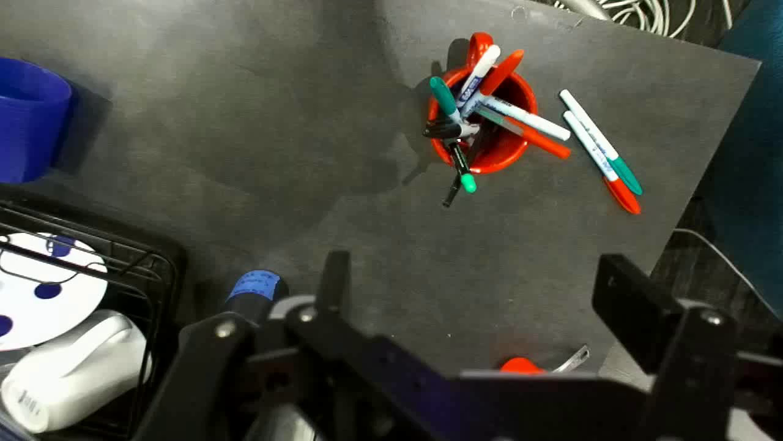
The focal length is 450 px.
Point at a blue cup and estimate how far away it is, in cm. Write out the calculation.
Location: (22, 144)
Opposite edges: (36, 65), (36, 178)
Size in the image = 178 - 65 = 113 px
Actual size ≈ 10.6 cm
Distance from the camera = focal length × actual size / size in the image = 450 × 10.6 / 113 = 42.2 cm
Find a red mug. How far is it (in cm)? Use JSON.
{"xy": [504, 147], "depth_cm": 40.4}
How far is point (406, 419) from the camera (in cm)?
7.7
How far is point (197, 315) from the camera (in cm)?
54.5
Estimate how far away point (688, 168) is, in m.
0.480
